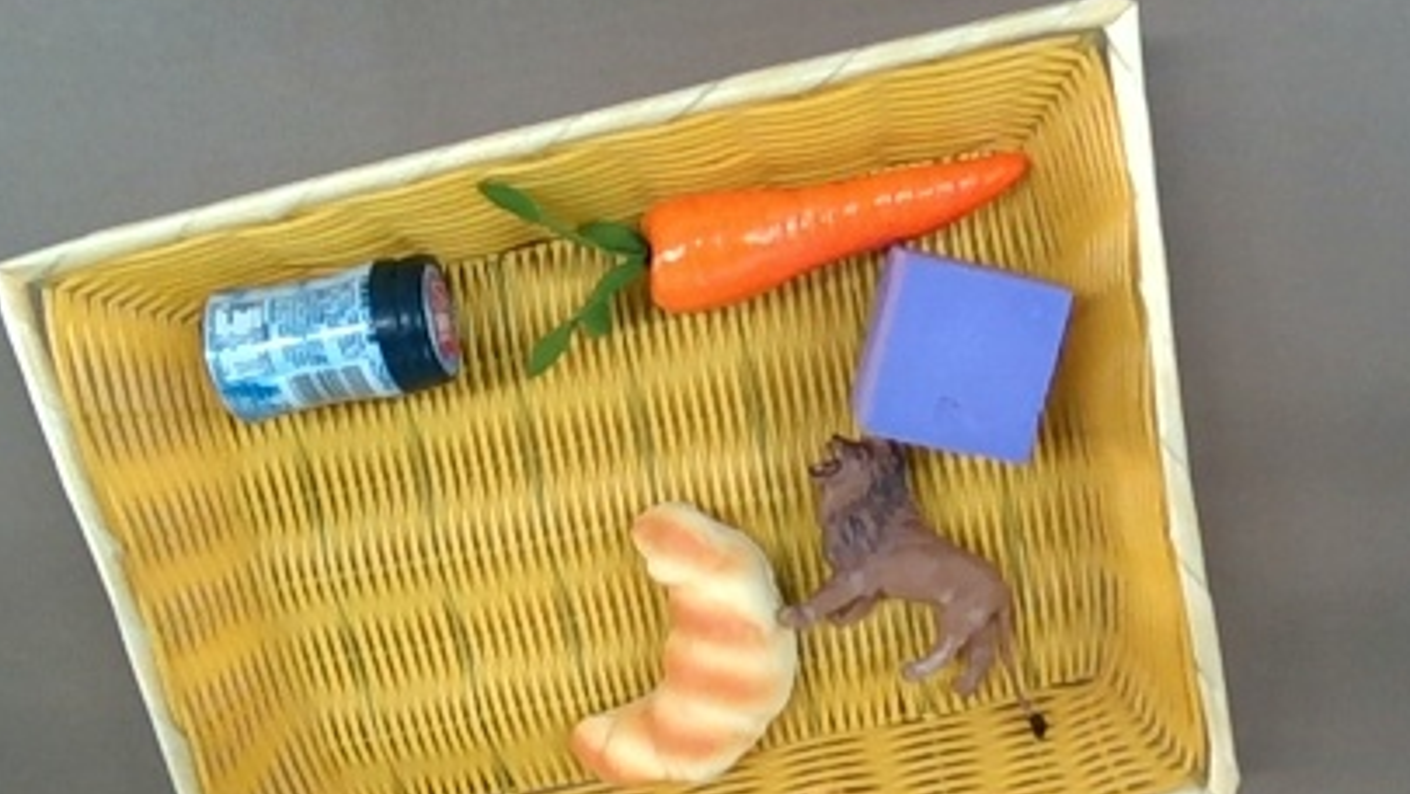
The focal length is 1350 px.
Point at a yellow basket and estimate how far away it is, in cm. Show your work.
Position in the image: (92, 416)
Edge pixels: (127, 643), (1178, 397)
Span in pixels = √((1178 − 127)² + (643 − 397)²) = 1079 px
Real span ≈ 38.4 cm
Distance = focal length × real span ÷ span in pixels = 1350 × 38.4 ÷ 1079 = 48.0 cm
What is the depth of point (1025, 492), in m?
0.534
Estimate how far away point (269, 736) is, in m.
0.538
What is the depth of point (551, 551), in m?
0.539
